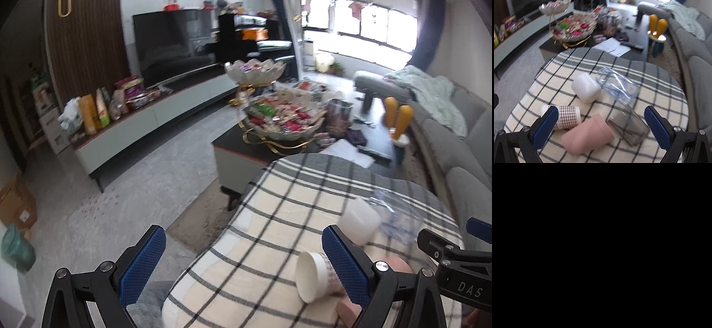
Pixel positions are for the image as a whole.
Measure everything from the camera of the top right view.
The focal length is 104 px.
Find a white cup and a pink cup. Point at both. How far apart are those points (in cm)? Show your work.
White cup: at (586, 90), depth ≈ 26.6 cm
Pink cup: at (587, 135), depth ≈ 18.7 cm
Gap in the image plane ≈ 8.4 cm
Depth gap = 26.6 − 18.7 = 7.9 cm
Distance = √(gap in the image plane² + depth gap²) = √(8.4² + 7.9²) = 11.5 cm
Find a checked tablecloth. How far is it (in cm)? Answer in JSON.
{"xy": [633, 160], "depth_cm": 19.5}
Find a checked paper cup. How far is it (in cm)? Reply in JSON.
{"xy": [567, 117], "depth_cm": 21.6}
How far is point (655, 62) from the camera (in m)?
1.15
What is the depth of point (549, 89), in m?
0.32
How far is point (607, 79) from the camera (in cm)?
34.9
